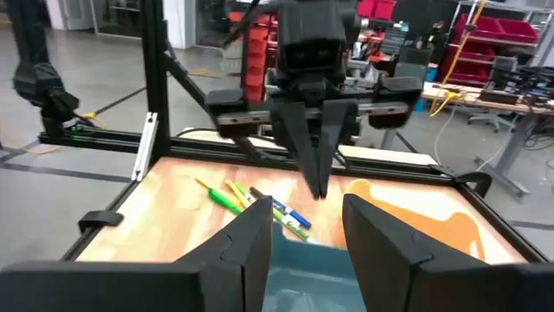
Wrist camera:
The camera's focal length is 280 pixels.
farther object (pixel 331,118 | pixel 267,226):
pixel 331,118
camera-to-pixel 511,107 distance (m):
2.14
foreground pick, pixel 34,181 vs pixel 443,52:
pixel 34,181
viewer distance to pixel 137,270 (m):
0.03
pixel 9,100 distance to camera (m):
2.85
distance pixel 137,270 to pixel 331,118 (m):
0.21
